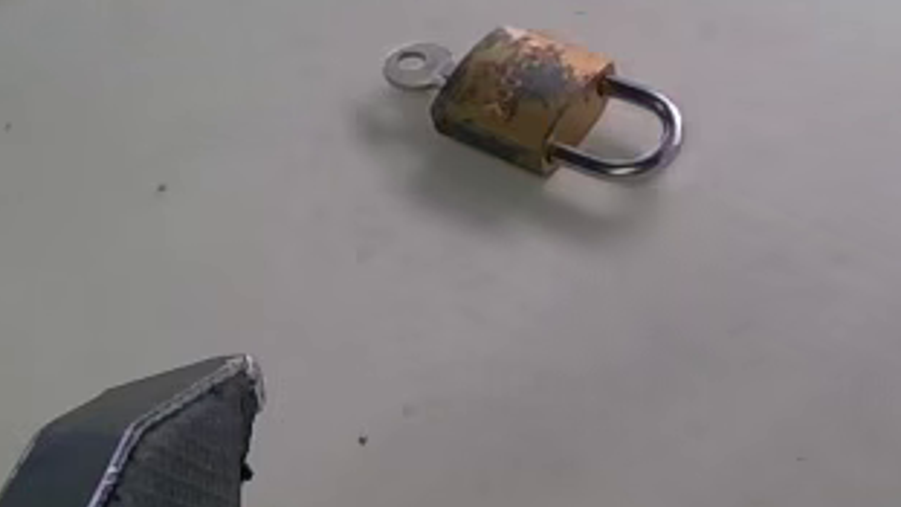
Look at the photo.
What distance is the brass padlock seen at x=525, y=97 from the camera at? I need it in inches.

approx. 8.0 inches

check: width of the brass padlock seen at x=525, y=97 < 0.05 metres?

yes

